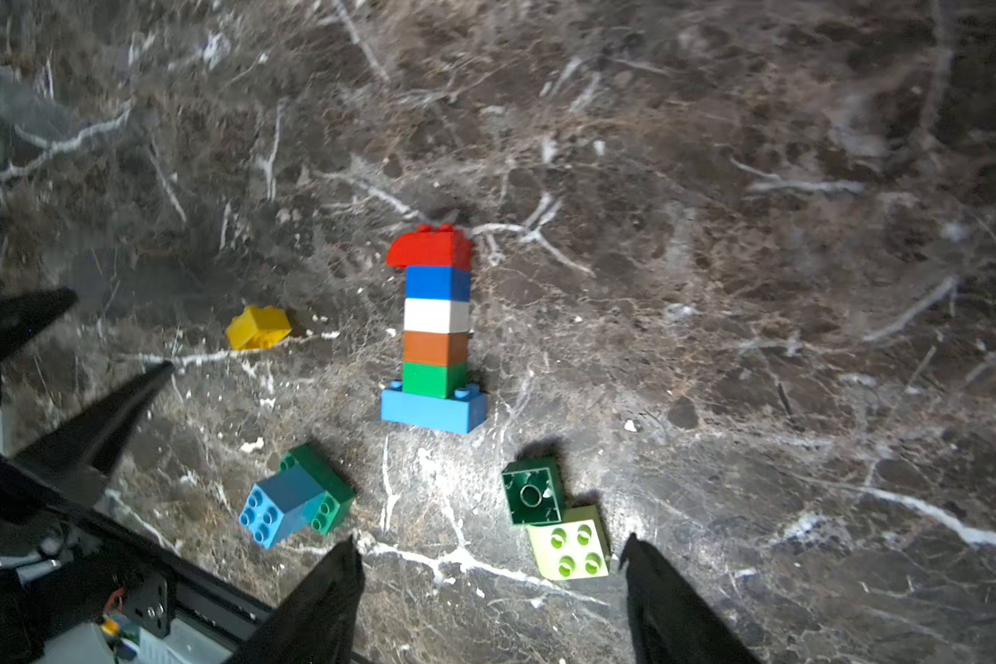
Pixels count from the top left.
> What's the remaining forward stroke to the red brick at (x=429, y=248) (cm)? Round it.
about 17 centimeters
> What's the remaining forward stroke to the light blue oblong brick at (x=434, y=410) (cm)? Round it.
about 13 centimeters
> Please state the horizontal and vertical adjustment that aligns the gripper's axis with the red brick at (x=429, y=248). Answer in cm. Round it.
left by 4 centimeters and up by 3 centimeters
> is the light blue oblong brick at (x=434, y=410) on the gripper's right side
no
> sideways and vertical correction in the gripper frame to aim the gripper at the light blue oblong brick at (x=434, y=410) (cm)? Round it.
left by 4 centimeters and down by 6 centimeters
